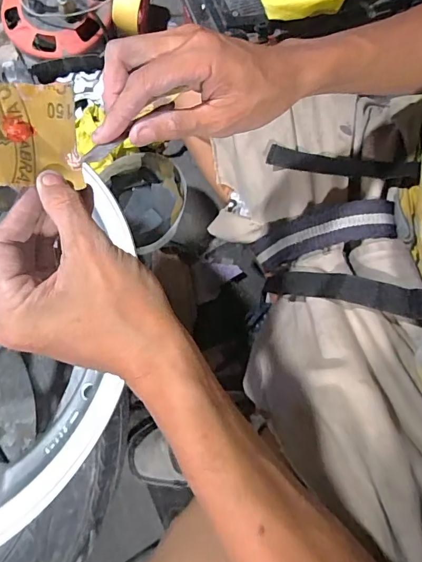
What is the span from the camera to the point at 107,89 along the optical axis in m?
0.26

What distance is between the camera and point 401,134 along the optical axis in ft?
1.44

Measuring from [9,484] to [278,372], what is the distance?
0.827 ft

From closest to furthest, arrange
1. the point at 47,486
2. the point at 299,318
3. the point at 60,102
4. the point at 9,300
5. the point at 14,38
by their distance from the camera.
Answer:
the point at 9,300
the point at 60,102
the point at 47,486
the point at 299,318
the point at 14,38

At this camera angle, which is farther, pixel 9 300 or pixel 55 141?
pixel 55 141

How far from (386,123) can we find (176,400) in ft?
1.29

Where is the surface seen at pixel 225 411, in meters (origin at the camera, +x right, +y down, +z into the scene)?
(0.006, 0.063, 0.244)

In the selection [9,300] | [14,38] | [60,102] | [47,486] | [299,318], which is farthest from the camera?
[14,38]

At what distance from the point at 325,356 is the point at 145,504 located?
1.602ft

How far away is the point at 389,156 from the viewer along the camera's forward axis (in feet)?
1.41

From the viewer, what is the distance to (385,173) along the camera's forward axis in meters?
0.41

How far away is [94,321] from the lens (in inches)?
8.49

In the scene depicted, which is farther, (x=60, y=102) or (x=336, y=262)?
(x=336, y=262)

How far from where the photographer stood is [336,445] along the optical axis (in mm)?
354

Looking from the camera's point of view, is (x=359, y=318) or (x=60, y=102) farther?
(x=359, y=318)

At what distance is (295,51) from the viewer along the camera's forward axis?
28.3 centimetres

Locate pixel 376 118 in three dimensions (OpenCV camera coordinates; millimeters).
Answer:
(189, -192, 460)

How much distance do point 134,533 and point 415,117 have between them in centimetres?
71.4

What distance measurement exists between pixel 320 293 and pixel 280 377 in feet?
0.29

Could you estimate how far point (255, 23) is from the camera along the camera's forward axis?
0.56m

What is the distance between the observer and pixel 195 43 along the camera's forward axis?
0.783 ft

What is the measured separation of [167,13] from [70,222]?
727mm

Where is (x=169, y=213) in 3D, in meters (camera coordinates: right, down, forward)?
(-0.071, -0.123, 0.692)
